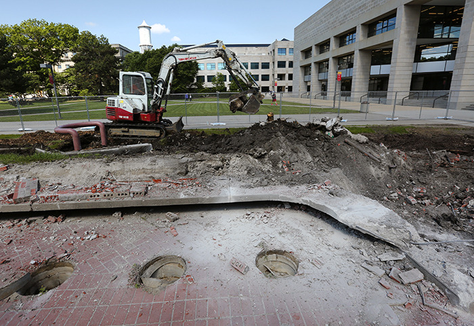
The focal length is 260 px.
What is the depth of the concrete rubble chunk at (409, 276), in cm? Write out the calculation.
Opposite edges: (401, 280), (423, 274)
Real size: about 34.4 cm
Size in the image = sqrt((423 - 401)^2 + (280 - 274)^2) = 23 px
Distance = focal length * real size / size in the image = 260 * 34.4 / 23 = 388.9 cm
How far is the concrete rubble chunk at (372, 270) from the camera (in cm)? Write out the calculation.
Opposite edges: (362, 263), (383, 275)
Real size: about 38.7 cm
Size in the image = sqrt((383 - 362)^2 + (275 - 263)^2) = 24 px
Distance = focal length * real size / size in the image = 260 * 38.7 / 24 = 419.2 cm
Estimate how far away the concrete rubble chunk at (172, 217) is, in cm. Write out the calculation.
Opposite edges: (165, 217), (179, 217)
Real size: about 30.4 cm
Size in the image = 179 - 165 = 14 px
Distance = focal length * real size / size in the image = 260 * 30.4 / 14 = 564.6 cm
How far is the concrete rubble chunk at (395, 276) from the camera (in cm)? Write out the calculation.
Opposite edges: (388, 274), (401, 281)
Real size: about 22.9 cm
Size in the image = sqrt((401 - 388)^2 + (281 - 274)^2) = 15 px
Distance = focal length * real size / size in the image = 260 * 22.9 / 15 = 396.9 cm
